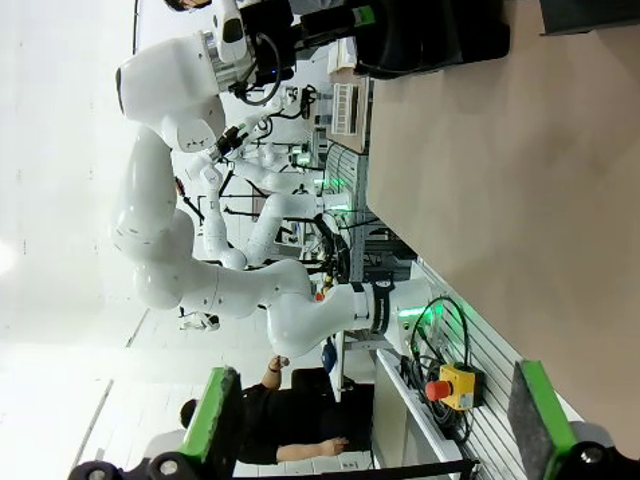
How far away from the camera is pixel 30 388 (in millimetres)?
3305

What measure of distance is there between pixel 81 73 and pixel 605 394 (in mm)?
4921

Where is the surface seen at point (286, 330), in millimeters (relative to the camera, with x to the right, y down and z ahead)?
(-77, 205, 1088)

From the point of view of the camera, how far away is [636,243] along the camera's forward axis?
327 millimetres

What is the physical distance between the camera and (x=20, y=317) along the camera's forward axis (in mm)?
4313

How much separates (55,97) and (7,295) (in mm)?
2091

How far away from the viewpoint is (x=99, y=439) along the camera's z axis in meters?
2.909

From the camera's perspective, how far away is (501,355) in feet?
2.651

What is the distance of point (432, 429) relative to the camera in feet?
3.291

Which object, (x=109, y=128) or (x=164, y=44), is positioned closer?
(x=164, y=44)

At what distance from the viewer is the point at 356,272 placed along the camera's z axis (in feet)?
7.355

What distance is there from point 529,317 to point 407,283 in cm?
66.3

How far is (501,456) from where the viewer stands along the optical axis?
2.542ft

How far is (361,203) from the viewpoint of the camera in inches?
84.39

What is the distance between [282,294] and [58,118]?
419.2cm

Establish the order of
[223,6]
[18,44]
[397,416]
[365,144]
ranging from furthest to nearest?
[18,44]
[365,144]
[397,416]
[223,6]

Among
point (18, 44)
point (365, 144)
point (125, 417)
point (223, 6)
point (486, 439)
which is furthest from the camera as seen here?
point (18, 44)

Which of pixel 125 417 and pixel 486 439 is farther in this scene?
pixel 125 417

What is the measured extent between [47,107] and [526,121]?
189.82 inches

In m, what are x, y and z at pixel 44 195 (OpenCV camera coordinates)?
(-2.747, -0.444, 4.303)

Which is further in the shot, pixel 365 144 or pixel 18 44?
pixel 18 44

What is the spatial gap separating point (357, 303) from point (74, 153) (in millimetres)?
4165

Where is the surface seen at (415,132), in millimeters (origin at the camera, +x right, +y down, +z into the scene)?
(177, -204, 885)
